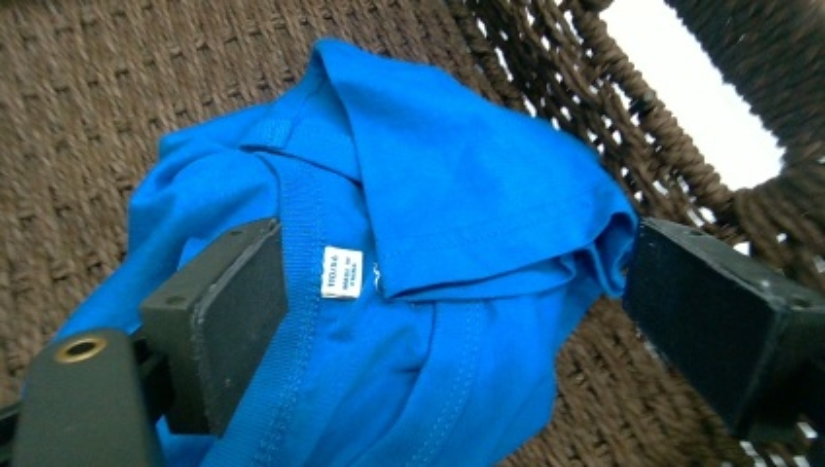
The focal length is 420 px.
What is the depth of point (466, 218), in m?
0.142
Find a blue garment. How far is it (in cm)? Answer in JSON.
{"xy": [467, 195], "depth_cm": 14.6}
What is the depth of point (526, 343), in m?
0.133
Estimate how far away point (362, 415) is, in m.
0.119
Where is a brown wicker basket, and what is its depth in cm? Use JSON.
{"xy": [117, 88], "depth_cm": 17.3}
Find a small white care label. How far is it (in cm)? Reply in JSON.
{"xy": [341, 271], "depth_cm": 12.9}
